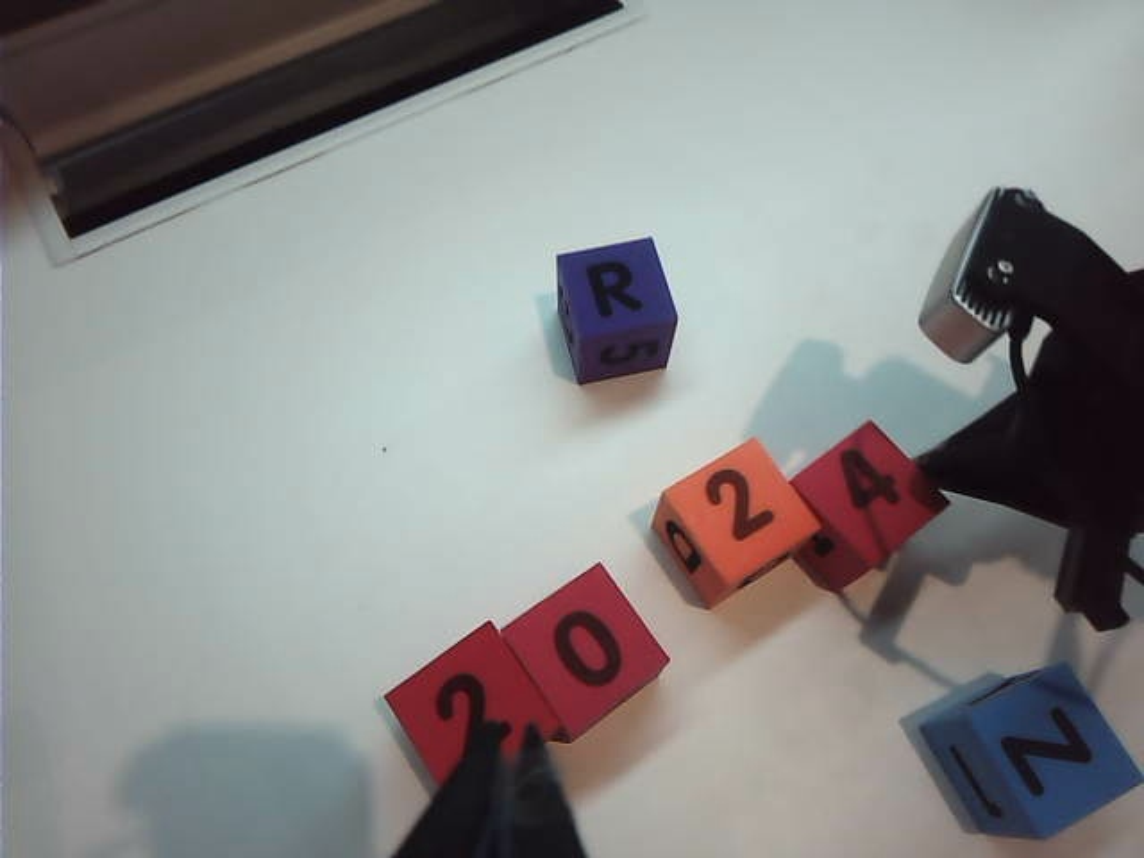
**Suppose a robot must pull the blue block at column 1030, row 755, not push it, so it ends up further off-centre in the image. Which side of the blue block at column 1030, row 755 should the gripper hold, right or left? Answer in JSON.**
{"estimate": "right"}

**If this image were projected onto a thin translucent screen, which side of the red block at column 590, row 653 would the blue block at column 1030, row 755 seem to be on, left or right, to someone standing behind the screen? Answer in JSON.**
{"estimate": "left"}

